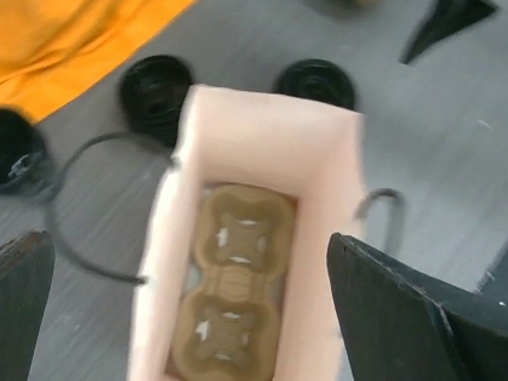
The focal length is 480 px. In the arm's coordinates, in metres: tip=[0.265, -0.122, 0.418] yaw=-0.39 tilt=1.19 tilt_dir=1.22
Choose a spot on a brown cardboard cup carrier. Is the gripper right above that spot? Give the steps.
Brown cardboard cup carrier: at (230, 288)
Where the gripper would land: (220, 309)
Gap right in the image ≈ 0.012 m
Gap up in the image ≈ 0.021 m
Image right, in the arm's axes = (cos(yaw), sin(yaw)) = (cos(-0.39), sin(-0.39)) = (0.925, -0.380)
Image up, in the arm's axes = (-sin(yaw), cos(yaw)) = (0.380, 0.925)
Move = gap right × image right + gap up × image up = 0.012 × (0.925, -0.380) + 0.021 × (0.380, 0.925) = (0.019, 0.015) m
Goal = tip + move = (0.265, -0.122) + (0.019, 0.015) = (0.284, -0.107) m
Distance to move = √(0.019² + 0.015²) = 0.024 m
Lined up (within 0.02 m)? 0.024 ≥ 0.02, so no
